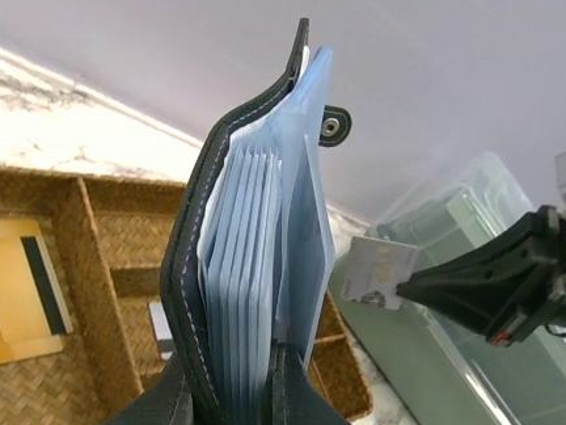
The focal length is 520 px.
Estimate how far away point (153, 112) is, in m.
0.579
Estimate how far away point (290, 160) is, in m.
0.142
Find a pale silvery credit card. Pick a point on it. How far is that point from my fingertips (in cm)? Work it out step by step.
Where the fingertips would meet: pixel (241, 355), depth ≈ 14.9 cm
Pale silvery credit card: pixel (381, 264), depth ≈ 43.2 cm
Ahead = object depth - fingertip depth = 43.2 - 14.9 = 28.3 cm
Right of the fingertips ≈ 10.5 cm
Down from the fingertips ≈ -4.0 cm
Total distance = √(ahead² + right² + down²) = √(28.3² + 10.5² + (-4.0)²) = 30.4 cm
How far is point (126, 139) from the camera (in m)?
0.542
